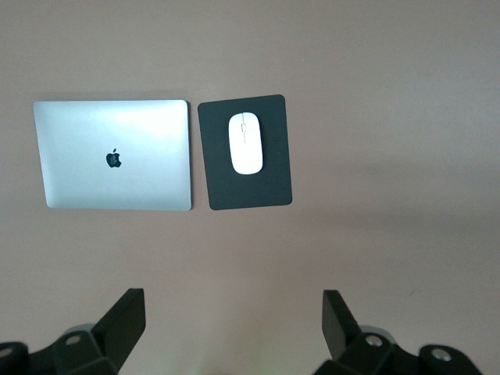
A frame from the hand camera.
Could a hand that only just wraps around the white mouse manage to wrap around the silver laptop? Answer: no
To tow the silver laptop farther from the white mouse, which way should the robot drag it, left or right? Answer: left
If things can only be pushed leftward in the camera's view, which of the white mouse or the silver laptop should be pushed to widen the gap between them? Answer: the silver laptop
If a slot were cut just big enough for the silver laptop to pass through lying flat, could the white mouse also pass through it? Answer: yes
